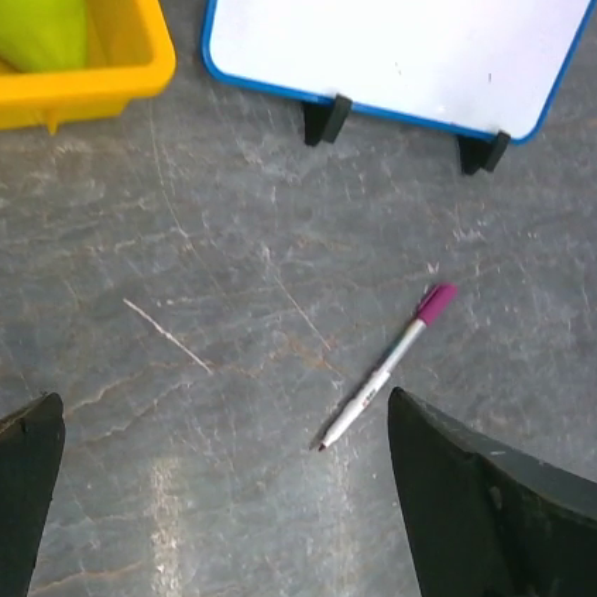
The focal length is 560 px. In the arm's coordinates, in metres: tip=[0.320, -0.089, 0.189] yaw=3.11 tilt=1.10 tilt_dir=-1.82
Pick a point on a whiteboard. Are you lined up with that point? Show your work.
Whiteboard: pixel (459, 64)
Where the gripper would land if it went straight down: (99, 424)
Gap right in the picture: about 0.236 m
Gap up in the picture: about 0.258 m
Picture right, in the arm's axes = (cos(yaw), sin(yaw)) = (cos(3.11), sin(3.11)) = (-1.000, 0.032)
Picture up, in the arm's axes = (-sin(yaw), cos(yaw)) = (-0.032, -1.000)
Move = gap right * picture right + gap up * picture up = 0.236 * (-1.000, 0.032) + 0.258 * (-0.032, -1.000) = (-0.244, -0.250) m
Target = tip + move = (0.320, -0.089) + (-0.244, -0.250) = (0.076, -0.339) m
Length of the move = sqrt((-0.244)^2 + (-0.250)^2) = 0.349 m
Lined up (within 0.02 m)? 0.349 >= 0.02, so no
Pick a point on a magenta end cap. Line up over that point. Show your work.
Magenta end cap: pixel (443, 294)
Where the gripper would land if it went straight down: (99, 424)
Gap right in the picture: about 0.252 m
Gap up in the picture: about 0.099 m
Picture right, in the arm's axes = (cos(yaw), sin(yaw)) = (cos(3.11), sin(3.11)) = (-1.000, 0.032)
Picture up, in the arm's axes = (-sin(yaw), cos(yaw)) = (-0.032, -1.000)
Move = gap right * picture right + gap up * picture up = 0.252 * (-1.000, 0.032) + 0.099 * (-0.032, -1.000) = (-0.255, -0.091) m
Target = tip + move = (0.320, -0.089) + (-0.255, -0.091) = (0.065, -0.180) m
Length of the move = sqrt((-0.255)^2 + (-0.091)^2) = 0.271 m
Lined up before the move (within 0.02 m)? 0.271 >= 0.02, so no
